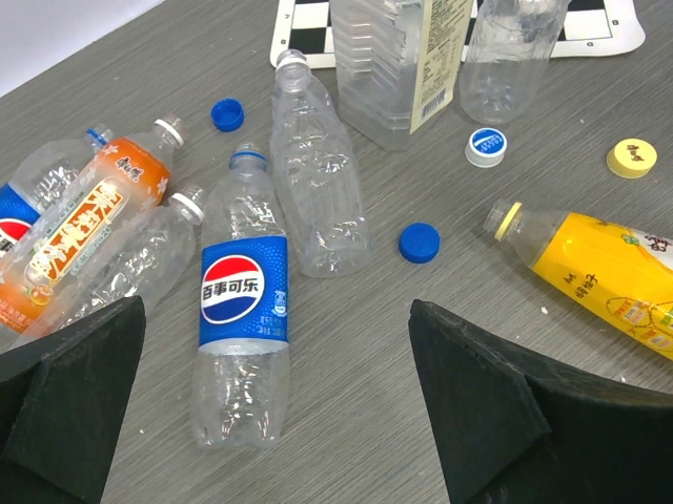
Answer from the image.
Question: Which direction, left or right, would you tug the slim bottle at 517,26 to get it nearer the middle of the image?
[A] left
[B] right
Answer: [A]

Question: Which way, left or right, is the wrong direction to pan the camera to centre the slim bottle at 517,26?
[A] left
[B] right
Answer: [A]

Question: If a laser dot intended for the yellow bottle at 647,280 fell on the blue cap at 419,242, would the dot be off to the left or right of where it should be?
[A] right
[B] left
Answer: [B]

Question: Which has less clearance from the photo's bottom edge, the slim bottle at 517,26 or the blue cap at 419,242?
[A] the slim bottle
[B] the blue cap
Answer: [B]

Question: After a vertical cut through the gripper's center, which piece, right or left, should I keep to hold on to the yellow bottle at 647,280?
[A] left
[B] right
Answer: [B]

